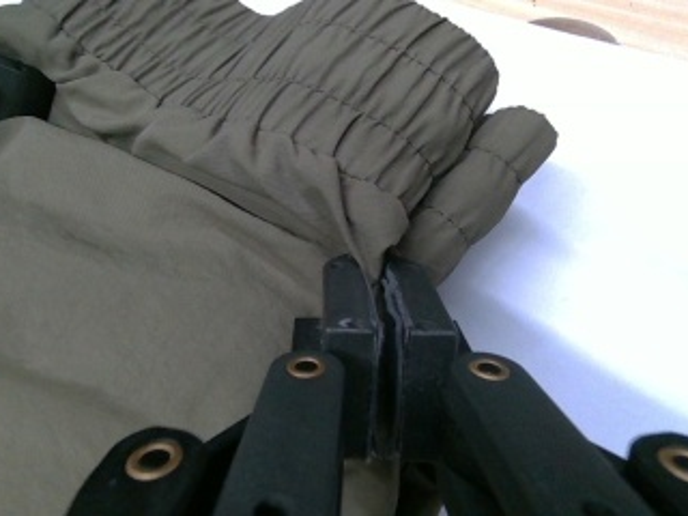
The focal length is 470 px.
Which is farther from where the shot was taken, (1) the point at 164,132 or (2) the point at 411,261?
(1) the point at 164,132

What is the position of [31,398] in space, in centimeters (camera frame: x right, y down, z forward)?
(-7.4, 3.3, 10.7)

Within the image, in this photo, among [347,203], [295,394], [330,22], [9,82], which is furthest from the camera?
[9,82]

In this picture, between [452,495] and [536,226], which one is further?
[536,226]

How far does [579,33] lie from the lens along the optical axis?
0.203 metres

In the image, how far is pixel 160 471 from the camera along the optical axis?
0.052 m

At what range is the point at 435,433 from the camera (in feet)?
0.255

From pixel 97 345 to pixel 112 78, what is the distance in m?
0.097

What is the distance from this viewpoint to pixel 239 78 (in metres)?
0.131

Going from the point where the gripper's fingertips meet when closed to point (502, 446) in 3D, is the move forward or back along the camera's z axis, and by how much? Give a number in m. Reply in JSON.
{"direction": "back", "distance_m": 0.058}

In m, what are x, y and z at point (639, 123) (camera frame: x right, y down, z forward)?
(0.093, -0.042, 0.151)

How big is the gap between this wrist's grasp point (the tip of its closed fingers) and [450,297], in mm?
26

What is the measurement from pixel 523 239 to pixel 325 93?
71 millimetres

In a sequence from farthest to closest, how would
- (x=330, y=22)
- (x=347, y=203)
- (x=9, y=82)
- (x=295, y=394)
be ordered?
1. (x=9, y=82)
2. (x=330, y=22)
3. (x=347, y=203)
4. (x=295, y=394)

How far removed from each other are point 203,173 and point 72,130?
7.8cm

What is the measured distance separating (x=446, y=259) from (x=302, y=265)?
0.037m

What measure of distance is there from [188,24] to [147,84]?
1.02 inches

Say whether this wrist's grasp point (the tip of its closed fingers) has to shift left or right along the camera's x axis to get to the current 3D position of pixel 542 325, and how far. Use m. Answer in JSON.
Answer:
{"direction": "right", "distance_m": 0.048}

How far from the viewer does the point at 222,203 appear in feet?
0.428

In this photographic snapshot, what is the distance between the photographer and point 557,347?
121 millimetres

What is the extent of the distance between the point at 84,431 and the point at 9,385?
1.12 inches

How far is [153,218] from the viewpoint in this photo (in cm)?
13.5

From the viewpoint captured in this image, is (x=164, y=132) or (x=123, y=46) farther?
(x=123, y=46)

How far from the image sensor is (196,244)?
129mm

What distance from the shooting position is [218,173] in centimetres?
12.3

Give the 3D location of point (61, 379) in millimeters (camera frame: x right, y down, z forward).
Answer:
(-68, 29, 109)

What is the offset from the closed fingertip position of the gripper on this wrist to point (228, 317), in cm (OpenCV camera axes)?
(-3.3, 0.9, 0.5)
